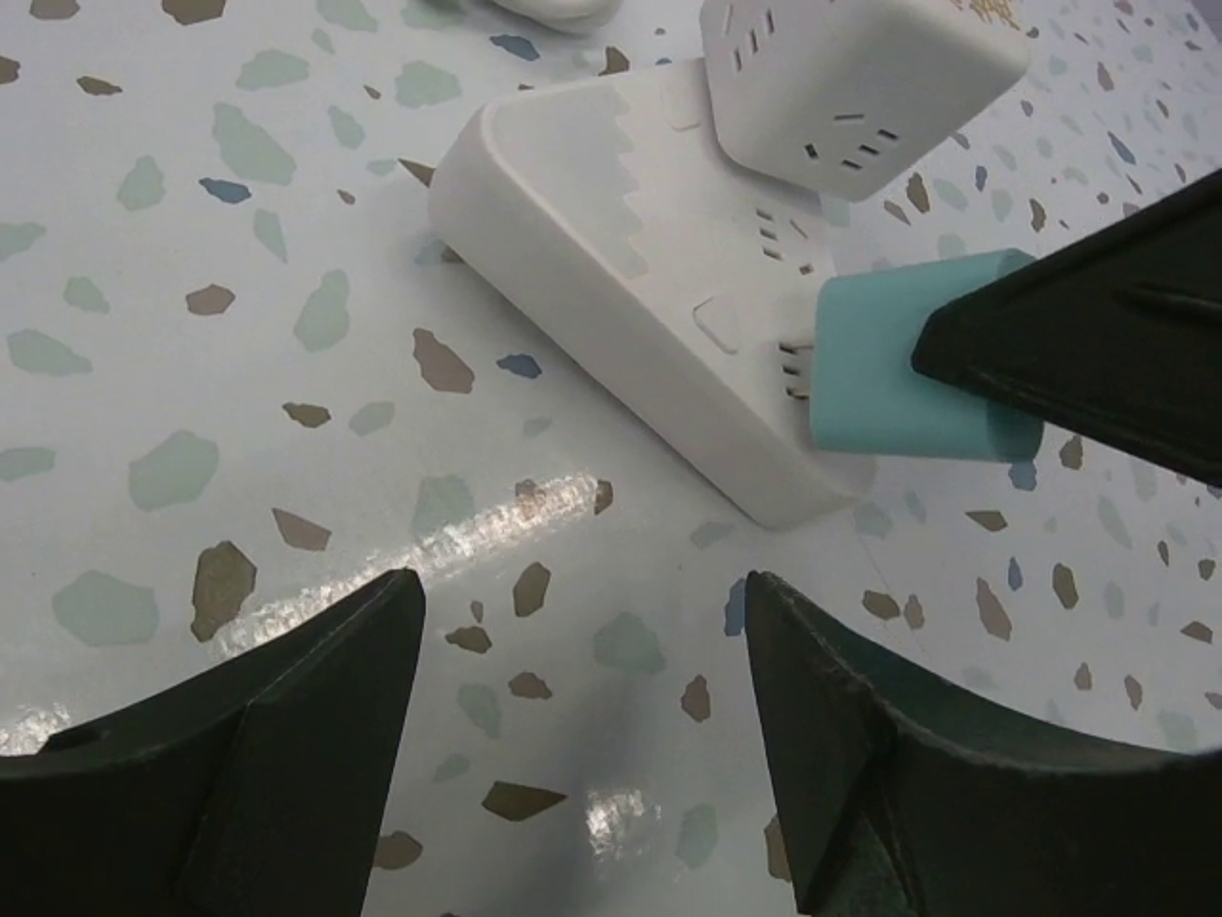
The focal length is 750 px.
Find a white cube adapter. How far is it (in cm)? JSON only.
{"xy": [833, 90], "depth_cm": 17.1}
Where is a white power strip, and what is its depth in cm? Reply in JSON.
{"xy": [663, 262], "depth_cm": 17.7}
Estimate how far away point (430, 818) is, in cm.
15.7
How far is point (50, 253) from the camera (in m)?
0.16
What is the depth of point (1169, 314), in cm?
11.5
